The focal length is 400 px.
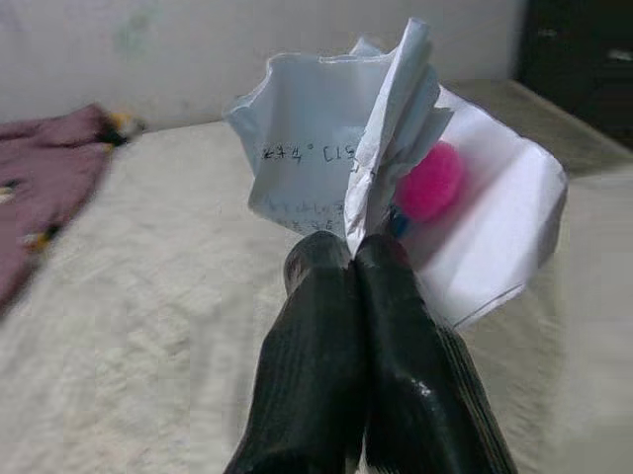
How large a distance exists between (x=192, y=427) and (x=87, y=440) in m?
0.128

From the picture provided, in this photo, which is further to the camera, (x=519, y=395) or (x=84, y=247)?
(x=84, y=247)

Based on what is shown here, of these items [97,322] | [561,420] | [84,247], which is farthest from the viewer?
[84,247]

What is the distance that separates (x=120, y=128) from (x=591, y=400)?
1.272m

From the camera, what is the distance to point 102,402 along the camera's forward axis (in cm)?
51.9

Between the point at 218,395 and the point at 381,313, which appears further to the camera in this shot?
the point at 218,395

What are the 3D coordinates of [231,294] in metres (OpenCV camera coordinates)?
(-0.136, 0.099, 0.642)

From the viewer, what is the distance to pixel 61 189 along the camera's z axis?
951 millimetres

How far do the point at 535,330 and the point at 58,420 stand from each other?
0.618m

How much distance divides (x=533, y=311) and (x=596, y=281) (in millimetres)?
117

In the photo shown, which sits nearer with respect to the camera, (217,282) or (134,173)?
(217,282)

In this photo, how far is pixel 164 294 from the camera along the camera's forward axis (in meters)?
0.663

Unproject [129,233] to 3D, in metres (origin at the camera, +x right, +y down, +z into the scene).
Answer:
(-0.388, 0.001, 0.826)

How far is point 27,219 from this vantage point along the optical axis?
2.833 feet

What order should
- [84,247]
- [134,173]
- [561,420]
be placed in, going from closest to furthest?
[561,420] < [84,247] < [134,173]

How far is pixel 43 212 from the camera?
878mm

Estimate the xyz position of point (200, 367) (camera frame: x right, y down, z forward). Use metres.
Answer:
(-0.157, 0.182, 0.539)

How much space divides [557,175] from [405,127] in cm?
3.9

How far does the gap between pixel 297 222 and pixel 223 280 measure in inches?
22.50

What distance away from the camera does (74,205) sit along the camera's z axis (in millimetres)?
919

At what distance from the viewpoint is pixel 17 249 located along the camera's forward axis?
2.567 ft

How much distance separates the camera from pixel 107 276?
723mm

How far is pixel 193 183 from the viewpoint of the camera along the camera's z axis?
949 millimetres
